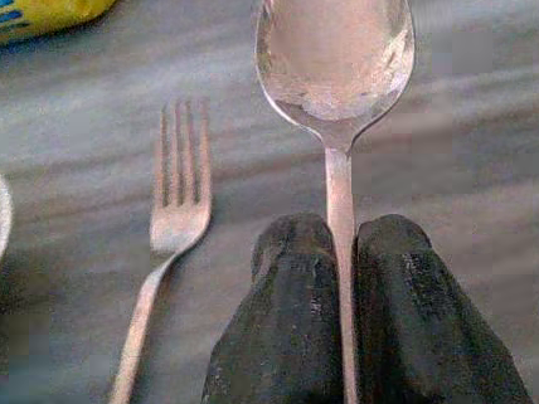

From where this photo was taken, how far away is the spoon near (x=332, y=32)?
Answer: 13.0 centimetres
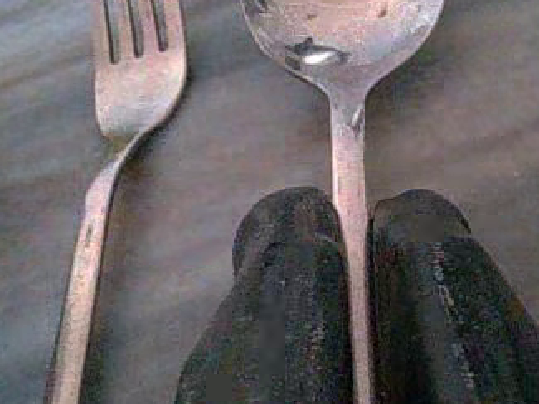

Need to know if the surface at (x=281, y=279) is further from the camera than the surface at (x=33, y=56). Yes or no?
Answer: No
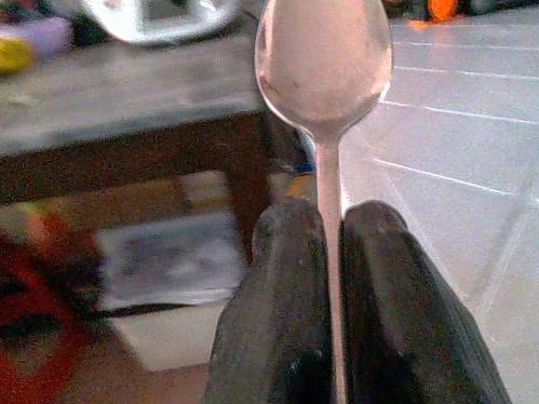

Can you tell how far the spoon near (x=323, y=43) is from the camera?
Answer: 12.4 centimetres
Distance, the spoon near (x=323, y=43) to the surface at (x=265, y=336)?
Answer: 9.1 centimetres
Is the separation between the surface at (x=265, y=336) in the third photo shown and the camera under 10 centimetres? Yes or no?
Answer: Yes
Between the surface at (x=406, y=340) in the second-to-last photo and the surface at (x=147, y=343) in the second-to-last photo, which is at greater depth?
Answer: The surface at (x=147, y=343) in the second-to-last photo
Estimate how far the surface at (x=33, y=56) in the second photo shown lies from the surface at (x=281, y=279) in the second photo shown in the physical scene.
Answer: 11.9 centimetres
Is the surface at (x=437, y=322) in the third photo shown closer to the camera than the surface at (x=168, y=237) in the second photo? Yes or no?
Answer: Yes
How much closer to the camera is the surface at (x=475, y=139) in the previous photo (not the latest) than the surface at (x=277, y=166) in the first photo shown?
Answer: 9.2 centimetres
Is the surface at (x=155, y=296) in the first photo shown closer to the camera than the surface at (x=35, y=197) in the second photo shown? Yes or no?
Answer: No
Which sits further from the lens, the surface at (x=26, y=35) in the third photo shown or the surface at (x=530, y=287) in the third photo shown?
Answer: The surface at (x=26, y=35) in the third photo shown
